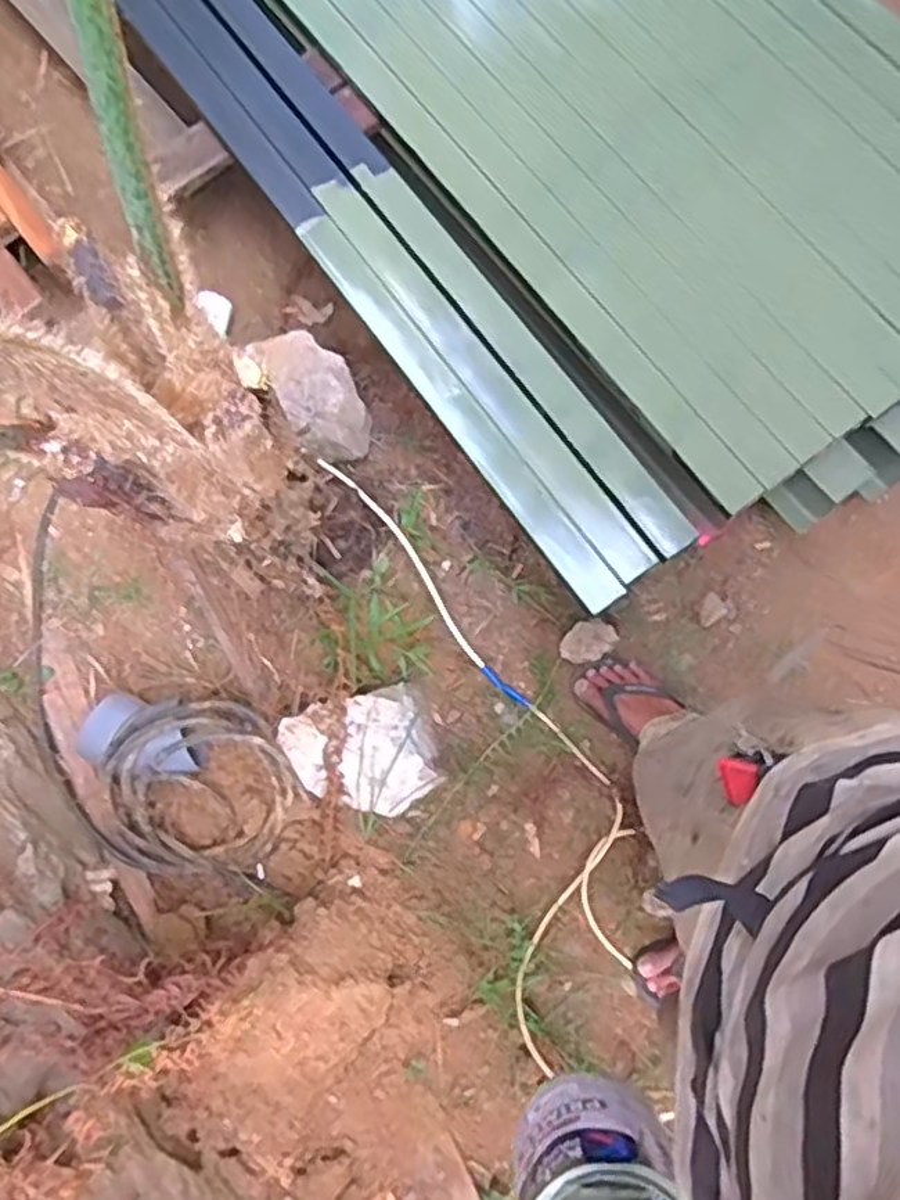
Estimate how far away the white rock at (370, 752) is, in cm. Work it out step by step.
Edge pixels: (291, 766), (434, 732)
Physical size: about 22.3 cm
Size in the image = sqrt((434 - 291)^2 + (766 - 732)^2) = 147 px
Focal length: about 820 px
Distance from the camera = focal length * physical size / size in the image = 820 * 22.3 / 147 = 124.4 cm
